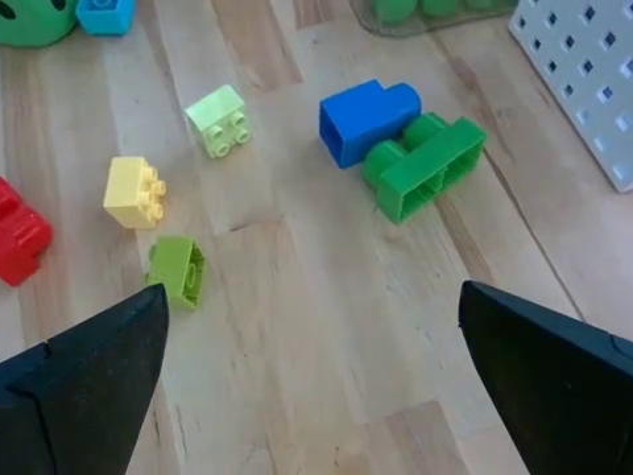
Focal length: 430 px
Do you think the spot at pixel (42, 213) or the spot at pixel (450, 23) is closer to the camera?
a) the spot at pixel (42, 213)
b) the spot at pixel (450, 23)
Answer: a)
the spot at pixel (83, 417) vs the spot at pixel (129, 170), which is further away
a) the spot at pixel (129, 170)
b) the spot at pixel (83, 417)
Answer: a)
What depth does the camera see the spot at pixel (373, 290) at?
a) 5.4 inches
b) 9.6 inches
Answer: b)
